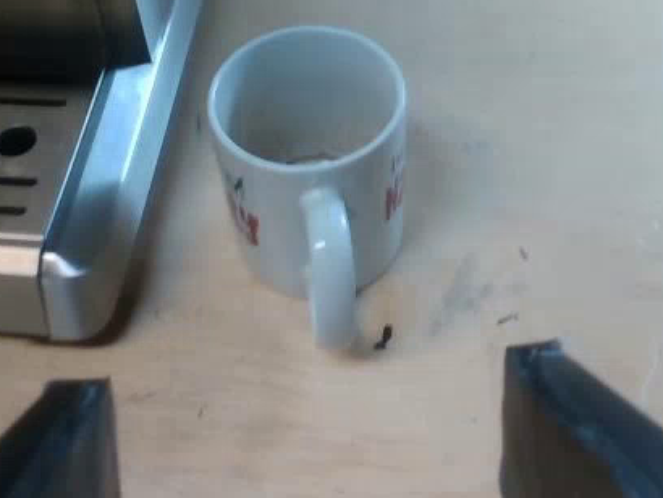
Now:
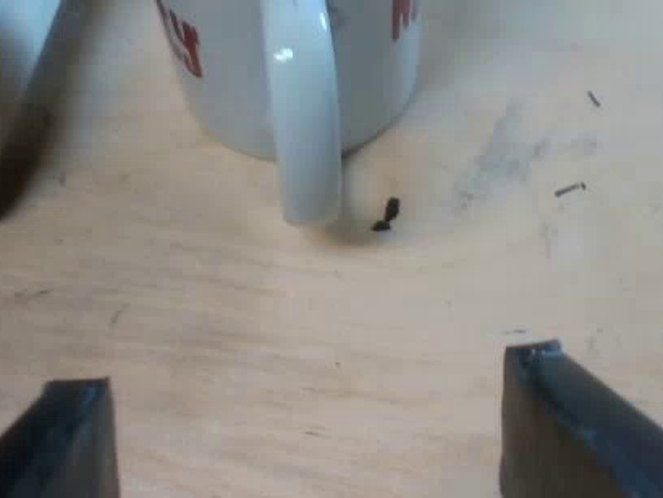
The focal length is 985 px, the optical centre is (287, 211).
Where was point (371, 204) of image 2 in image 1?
[372, 329]
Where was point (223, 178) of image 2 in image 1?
[269, 311]
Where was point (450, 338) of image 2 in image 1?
[428, 424]
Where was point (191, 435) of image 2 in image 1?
[256, 492]
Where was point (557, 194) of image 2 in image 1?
[498, 323]
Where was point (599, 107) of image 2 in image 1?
[526, 259]
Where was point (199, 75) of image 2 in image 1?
[256, 244]
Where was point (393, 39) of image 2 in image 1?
[387, 220]
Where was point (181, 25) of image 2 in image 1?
[247, 214]
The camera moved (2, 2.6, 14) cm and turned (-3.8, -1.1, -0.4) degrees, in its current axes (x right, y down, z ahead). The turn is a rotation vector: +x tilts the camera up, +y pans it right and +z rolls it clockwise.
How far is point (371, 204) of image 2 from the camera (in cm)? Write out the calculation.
Match in image 1: (372, 329)
Lens distortion: small
Corrected for the turn = (372, 329) rotated by (3.8, 1.1, 0.4) degrees = (390, 264)
Disparity in y = 264 - 204 = 60 px
Pixels from centre = 264 - 211 = 53 px
Depth = (focal length × move down - pixels from centre × move ahead) / disparity = (985 × 2.6 - 53 × 14) / 60 = (2561 - 742) / 60 = 1819 / 60 = 30.3 cm
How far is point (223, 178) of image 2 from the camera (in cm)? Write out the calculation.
Match in image 1: (269, 311)
Lens distortion: small
Corrected for the turn = (269, 311) rotated by (3.8, 1.1, 0.4) degrees = (287, 245)
Disparity in y = 245 - 178 = 67 px
Pixels from centre = 245 - 211 = 34 px
Depth = (focal length × move down - pixels from centre × move ahead) / disparity = (985 × 2.6 - 34 × 14) / 67 = (2561 - 476) / 67 = 2085 / 67 = 31.1 cm
